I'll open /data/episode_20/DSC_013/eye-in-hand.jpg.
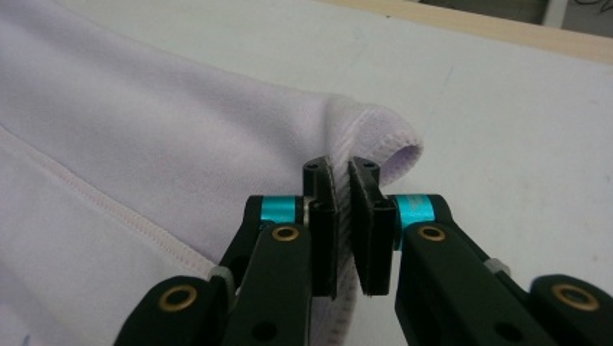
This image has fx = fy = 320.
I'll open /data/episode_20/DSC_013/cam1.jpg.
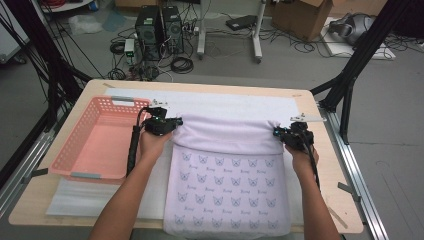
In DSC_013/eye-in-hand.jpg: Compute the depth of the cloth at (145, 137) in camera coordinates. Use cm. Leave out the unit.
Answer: 17.3
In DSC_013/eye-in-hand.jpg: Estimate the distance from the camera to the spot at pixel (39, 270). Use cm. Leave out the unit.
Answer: 16.2
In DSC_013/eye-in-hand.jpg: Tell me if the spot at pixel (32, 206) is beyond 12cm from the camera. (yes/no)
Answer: yes
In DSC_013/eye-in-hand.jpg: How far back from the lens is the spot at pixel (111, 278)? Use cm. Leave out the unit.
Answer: 15.5
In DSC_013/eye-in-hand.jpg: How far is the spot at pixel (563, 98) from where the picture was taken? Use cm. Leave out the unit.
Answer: 21.2
